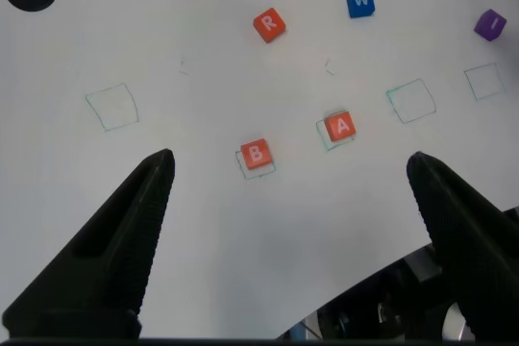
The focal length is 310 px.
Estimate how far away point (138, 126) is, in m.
0.372
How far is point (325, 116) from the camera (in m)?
0.401
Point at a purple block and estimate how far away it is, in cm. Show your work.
Location: (491, 24)
Edges: (480, 18), (500, 32)
Size in the image = sqrt((500 - 480)**2 + (32 - 18)**2) = 24 px
Actual size ~ 3.4 cm
Distance from the camera = focal length * actual size / size in the image = 310 * 3.4 / 24 = 43.9 cm
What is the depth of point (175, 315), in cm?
36.3
